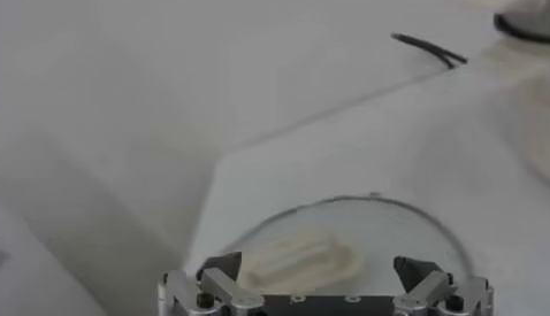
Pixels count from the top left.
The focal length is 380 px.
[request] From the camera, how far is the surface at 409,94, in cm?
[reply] 64.5 centimeters
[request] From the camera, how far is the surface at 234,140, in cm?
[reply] 71.0 centimeters
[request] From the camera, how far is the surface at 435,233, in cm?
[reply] 35.4 centimeters
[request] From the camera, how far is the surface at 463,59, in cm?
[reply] 65.1 centimeters
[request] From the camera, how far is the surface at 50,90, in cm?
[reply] 65.2 centimeters
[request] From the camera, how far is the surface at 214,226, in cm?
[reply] 52.1 centimeters
